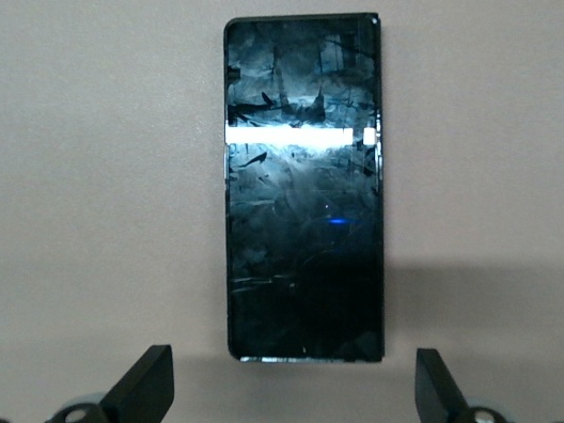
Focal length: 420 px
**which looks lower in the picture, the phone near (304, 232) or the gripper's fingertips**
the gripper's fingertips

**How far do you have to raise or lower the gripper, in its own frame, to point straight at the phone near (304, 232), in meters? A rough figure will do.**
up 0.05

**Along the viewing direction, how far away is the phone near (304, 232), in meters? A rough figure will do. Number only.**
0.18

